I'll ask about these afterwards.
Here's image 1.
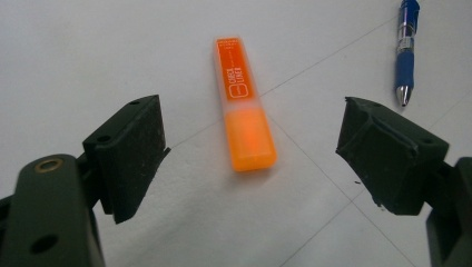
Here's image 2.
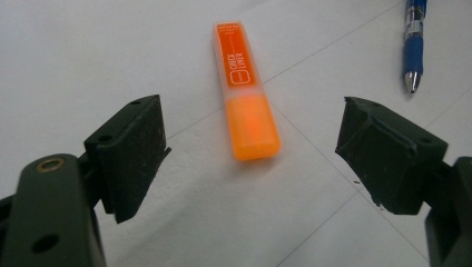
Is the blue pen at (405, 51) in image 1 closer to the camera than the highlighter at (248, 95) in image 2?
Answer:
No
